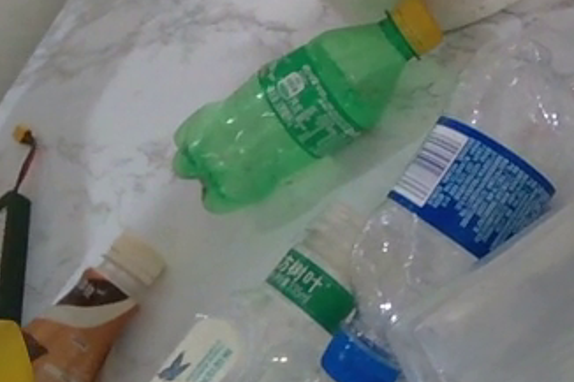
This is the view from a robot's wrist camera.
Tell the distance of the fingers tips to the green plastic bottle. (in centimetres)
26.2

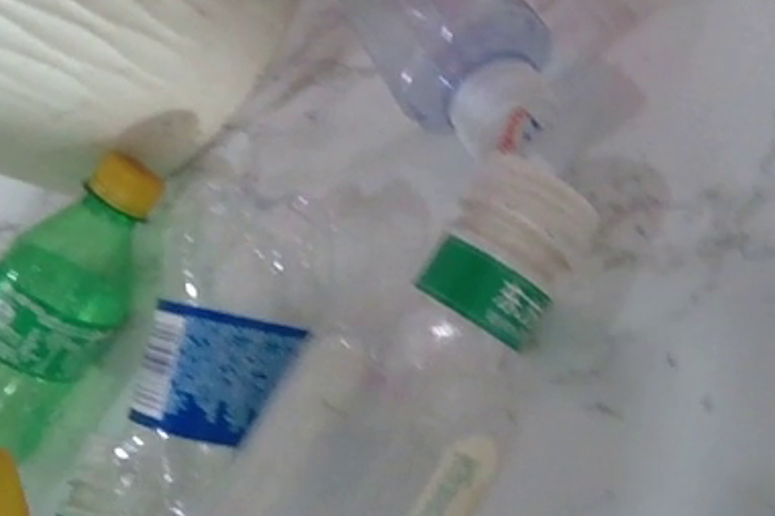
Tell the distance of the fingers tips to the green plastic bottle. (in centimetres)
28.0

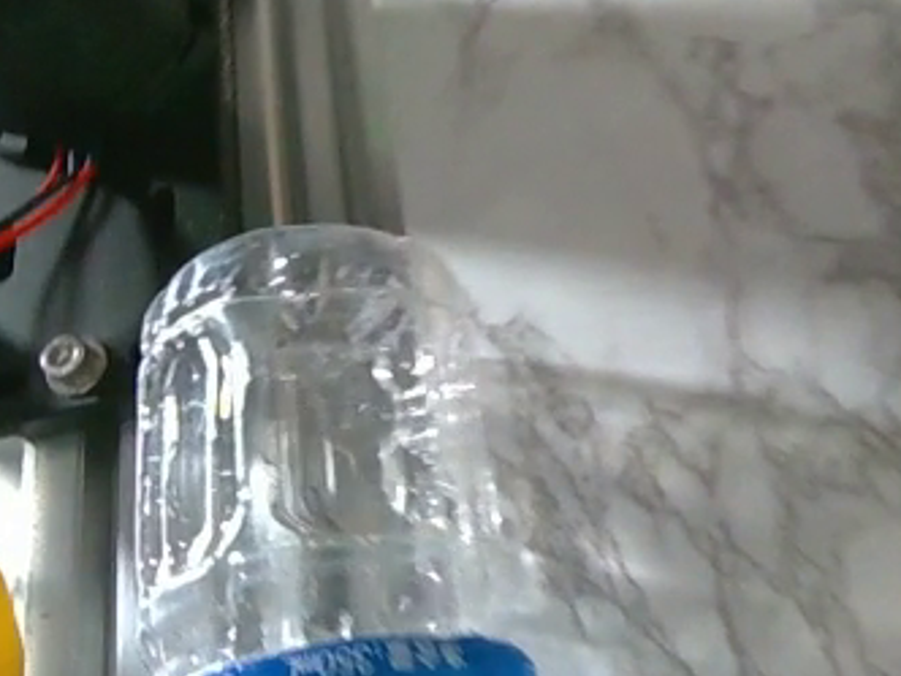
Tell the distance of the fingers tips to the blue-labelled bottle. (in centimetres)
7.6

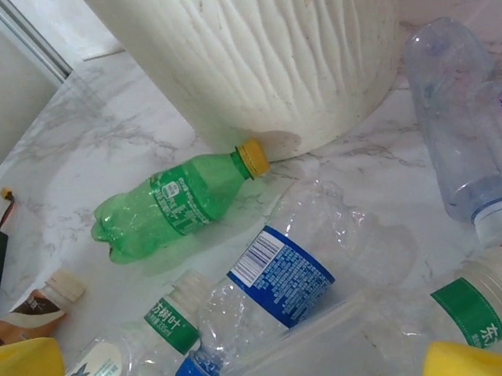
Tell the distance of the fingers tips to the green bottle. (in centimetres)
20.9

